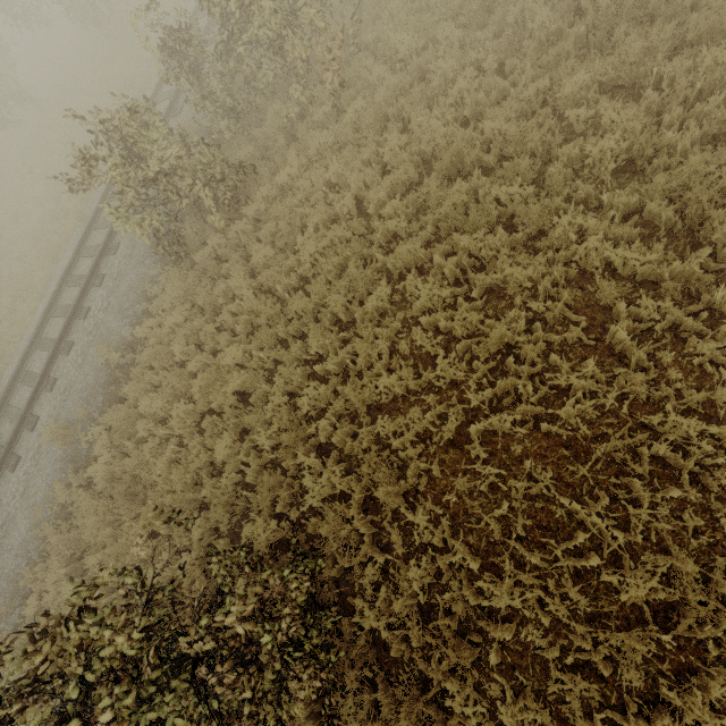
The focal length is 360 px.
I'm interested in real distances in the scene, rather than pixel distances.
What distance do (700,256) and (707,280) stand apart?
384mm

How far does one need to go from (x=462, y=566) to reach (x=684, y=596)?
2.28 metres

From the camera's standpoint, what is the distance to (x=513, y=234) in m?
5.70

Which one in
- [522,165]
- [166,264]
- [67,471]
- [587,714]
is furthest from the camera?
[166,264]

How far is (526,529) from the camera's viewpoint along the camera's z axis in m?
4.65

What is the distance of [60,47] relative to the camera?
24.8 meters

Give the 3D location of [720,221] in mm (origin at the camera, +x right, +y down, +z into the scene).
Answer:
(4229, -1669, 4289)

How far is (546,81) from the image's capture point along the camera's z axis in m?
6.17

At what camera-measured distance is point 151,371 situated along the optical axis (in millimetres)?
8758

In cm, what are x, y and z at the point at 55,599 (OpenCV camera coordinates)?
(-654, 502, 770)

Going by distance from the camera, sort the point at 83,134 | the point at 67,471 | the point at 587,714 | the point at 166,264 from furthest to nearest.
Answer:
the point at 83,134
the point at 166,264
the point at 67,471
the point at 587,714

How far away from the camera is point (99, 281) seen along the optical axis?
10.3m

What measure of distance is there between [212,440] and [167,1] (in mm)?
21329

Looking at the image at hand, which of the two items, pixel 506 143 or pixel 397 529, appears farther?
pixel 506 143

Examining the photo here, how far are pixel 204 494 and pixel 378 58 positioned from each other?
1079cm

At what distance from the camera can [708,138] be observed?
5172mm

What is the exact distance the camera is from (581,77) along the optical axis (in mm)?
5906

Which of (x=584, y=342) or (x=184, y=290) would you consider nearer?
(x=584, y=342)

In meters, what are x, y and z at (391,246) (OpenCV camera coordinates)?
(0.56, -2.25, 7.04)

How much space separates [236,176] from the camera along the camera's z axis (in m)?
8.60

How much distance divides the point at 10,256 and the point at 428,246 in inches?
732

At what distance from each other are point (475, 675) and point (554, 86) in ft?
28.5

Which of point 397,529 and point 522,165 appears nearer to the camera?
point 397,529
